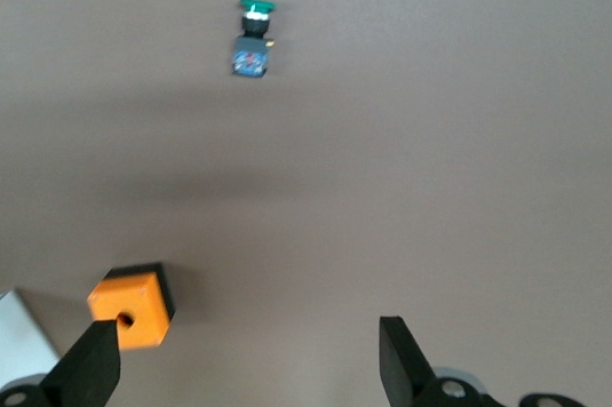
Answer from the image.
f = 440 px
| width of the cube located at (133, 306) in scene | 96 mm |
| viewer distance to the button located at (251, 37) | 479 mm |
